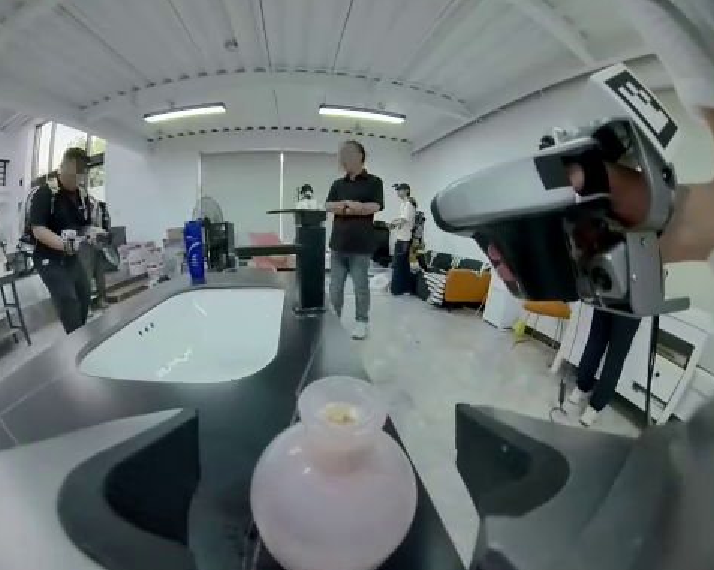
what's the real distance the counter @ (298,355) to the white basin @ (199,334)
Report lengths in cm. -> Around 33 centimetres
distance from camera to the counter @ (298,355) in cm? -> Around 26 centimetres
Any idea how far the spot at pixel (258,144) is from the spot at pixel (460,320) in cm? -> Around 452 centimetres
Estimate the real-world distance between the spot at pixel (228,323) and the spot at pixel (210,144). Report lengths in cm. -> Around 479 centimetres
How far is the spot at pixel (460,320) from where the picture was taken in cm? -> Around 258 centimetres
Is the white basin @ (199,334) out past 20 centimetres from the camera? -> Yep
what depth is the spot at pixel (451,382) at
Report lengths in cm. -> Around 149 centimetres
